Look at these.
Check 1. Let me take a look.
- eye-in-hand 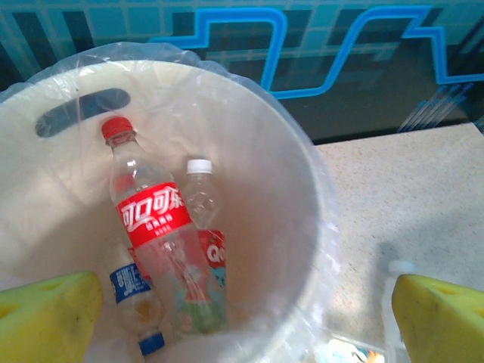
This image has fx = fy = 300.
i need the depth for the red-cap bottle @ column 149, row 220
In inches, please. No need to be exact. 10
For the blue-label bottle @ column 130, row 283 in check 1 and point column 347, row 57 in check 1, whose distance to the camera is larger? point column 347, row 57 in check 1
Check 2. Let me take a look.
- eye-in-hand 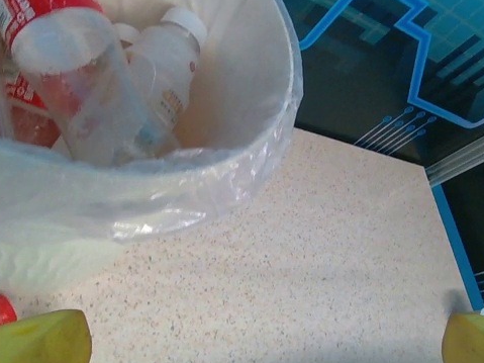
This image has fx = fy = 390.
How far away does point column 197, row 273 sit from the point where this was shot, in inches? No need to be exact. 19
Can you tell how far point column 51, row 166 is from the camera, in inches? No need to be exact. 6
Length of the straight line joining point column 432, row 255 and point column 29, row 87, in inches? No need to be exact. 30
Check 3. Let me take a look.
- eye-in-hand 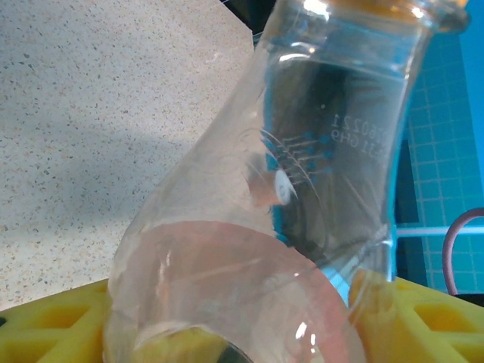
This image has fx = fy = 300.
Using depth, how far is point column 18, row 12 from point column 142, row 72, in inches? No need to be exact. 6
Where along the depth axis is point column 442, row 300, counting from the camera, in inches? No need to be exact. 3
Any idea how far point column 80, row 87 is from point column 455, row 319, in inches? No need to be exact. 14
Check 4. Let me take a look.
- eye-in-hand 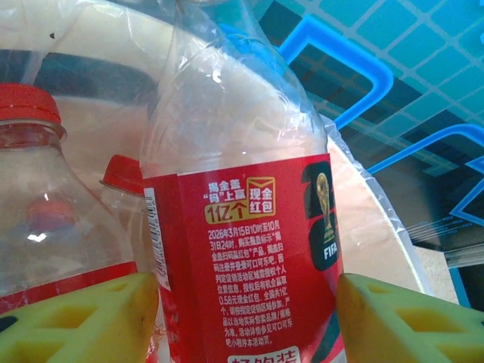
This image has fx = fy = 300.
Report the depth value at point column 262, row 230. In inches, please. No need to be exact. 3
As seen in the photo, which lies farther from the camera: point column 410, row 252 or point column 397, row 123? point column 397, row 123
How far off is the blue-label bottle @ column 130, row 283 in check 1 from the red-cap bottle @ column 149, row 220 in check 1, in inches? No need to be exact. 7
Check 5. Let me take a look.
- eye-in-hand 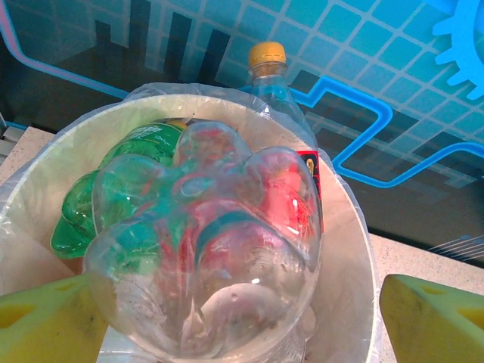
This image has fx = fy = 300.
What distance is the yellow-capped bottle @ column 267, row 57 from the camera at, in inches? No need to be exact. 9
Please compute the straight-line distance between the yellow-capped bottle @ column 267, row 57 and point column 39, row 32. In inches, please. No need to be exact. 11
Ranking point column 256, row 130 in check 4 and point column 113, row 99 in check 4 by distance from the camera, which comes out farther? point column 113, row 99 in check 4
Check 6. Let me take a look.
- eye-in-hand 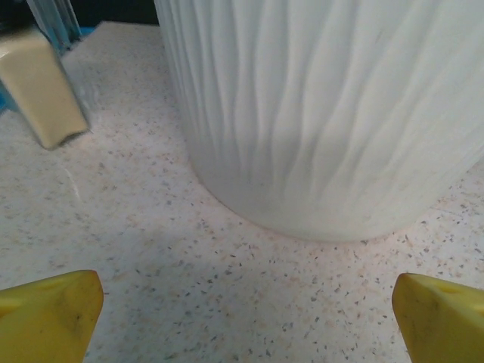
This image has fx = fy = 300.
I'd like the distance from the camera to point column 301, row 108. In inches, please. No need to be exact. 5
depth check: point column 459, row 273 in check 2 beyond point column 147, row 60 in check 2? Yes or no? Yes.
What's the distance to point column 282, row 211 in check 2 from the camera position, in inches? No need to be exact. 24
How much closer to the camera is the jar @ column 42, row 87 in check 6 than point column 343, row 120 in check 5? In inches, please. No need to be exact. 7
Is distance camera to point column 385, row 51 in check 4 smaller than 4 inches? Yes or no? No.
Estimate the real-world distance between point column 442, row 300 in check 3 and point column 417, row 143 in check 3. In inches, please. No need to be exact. 25
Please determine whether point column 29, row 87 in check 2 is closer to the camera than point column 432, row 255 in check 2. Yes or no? Yes.
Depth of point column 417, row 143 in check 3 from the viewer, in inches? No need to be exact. 24
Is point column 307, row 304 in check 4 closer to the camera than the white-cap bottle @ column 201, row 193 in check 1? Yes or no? Yes.
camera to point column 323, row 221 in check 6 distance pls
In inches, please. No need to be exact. 7
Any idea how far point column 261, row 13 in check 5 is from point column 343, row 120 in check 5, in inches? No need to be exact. 7
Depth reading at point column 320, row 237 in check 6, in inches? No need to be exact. 8
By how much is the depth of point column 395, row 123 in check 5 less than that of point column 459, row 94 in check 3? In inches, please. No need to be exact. 7
